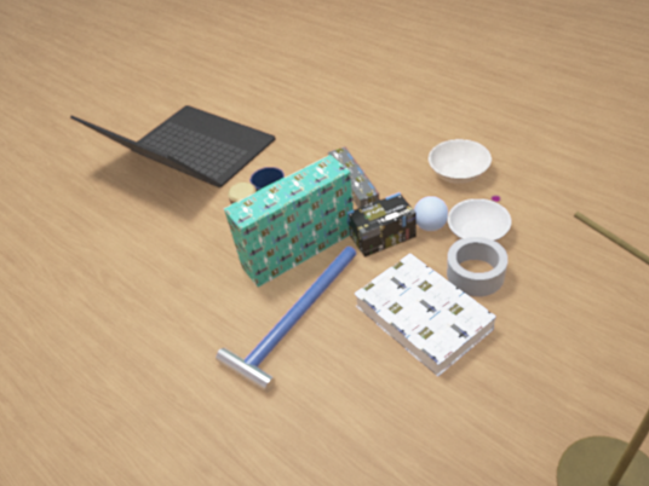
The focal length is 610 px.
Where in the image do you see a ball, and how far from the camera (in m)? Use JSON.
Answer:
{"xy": [431, 214], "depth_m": 1.161}

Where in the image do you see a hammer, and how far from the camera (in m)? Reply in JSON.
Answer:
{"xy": [282, 328], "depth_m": 1.051}

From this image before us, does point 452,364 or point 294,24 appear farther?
point 294,24

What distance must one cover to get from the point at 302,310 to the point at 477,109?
0.719 meters

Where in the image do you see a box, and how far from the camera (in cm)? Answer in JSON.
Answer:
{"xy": [291, 219], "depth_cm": 109.7}

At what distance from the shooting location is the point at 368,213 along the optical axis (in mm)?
1164

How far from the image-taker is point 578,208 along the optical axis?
1.210 meters

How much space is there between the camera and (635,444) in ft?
2.395

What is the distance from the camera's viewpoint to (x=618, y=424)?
0.893 meters

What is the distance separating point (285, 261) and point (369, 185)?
0.255 m

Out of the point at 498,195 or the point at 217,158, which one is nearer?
the point at 498,195

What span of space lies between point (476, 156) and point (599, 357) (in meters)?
0.520

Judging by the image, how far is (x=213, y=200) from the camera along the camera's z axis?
4.408 feet

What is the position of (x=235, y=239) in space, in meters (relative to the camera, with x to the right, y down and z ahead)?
(-0.163, -0.006, 1.117)

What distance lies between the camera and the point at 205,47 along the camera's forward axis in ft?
6.023

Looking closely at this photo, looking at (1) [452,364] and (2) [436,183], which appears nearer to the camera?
(1) [452,364]

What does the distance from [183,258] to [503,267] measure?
616 mm

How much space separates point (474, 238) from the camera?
111.7cm

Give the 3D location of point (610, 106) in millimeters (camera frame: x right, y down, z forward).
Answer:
(665, -316, 1427)

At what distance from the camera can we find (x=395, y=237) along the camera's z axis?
1.175m
